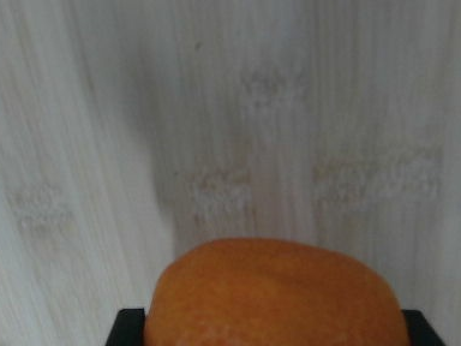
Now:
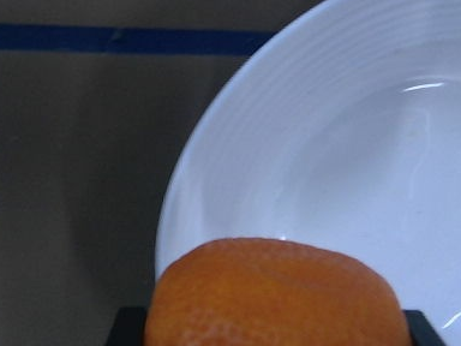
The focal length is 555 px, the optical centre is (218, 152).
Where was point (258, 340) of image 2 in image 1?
moved
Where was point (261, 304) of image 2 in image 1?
moved
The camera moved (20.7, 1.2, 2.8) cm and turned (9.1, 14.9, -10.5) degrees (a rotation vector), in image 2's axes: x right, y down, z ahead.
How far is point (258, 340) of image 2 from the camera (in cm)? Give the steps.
Match in image 1: it moved, so can't triangulate
Depth: about 11.0 cm
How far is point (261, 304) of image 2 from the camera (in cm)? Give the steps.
Match in image 1: it moved, so can't triangulate
Depth: about 12.0 cm
